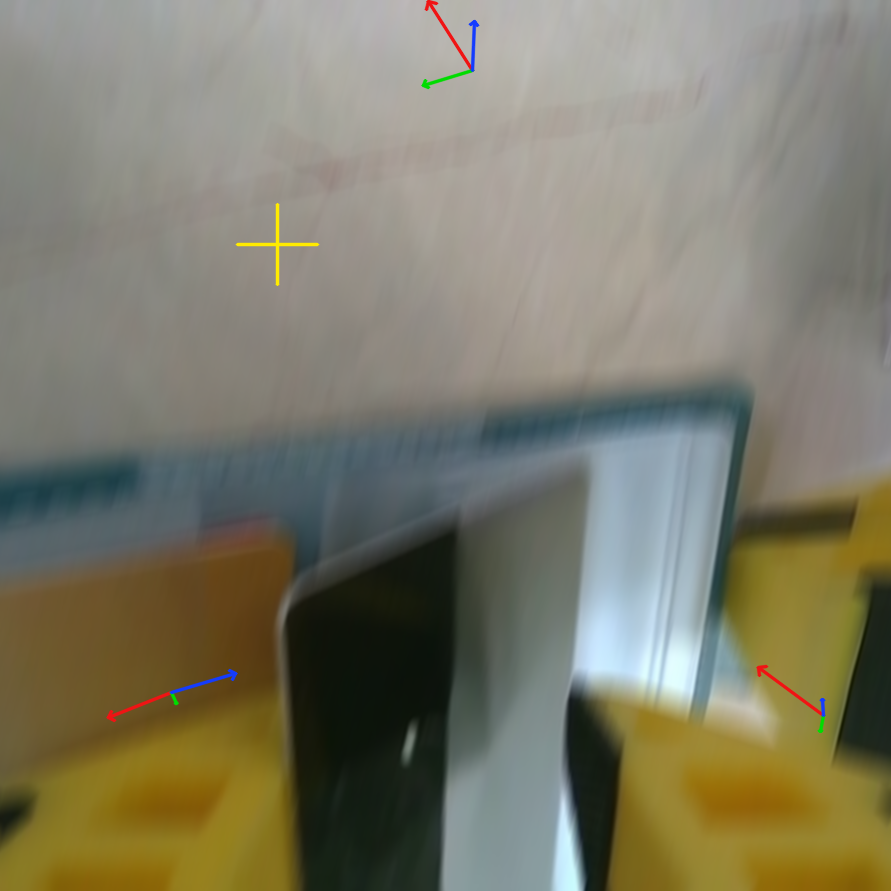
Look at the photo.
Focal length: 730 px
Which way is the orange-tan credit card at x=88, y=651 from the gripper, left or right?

left

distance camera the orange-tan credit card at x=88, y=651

approx. 7.1 cm

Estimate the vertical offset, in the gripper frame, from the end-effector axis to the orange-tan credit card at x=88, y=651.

up 2.3 cm

